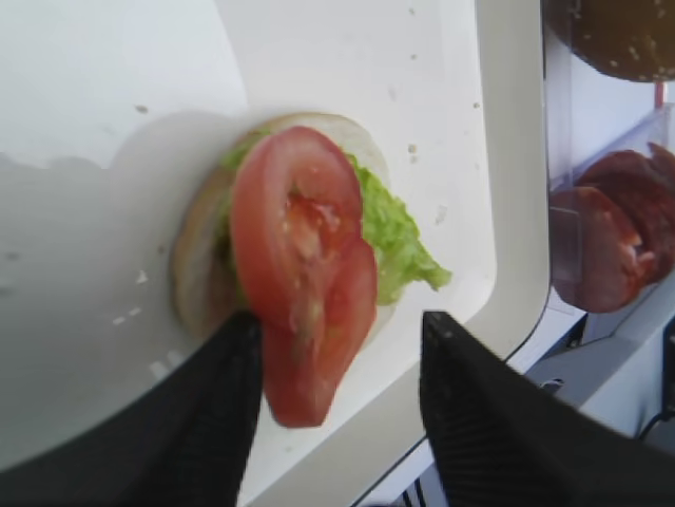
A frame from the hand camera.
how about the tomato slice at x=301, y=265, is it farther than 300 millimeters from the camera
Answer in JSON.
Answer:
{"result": false}
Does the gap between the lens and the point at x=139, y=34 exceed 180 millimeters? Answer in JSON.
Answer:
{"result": false}
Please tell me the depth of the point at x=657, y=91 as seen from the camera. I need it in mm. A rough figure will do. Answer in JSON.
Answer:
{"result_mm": 339}
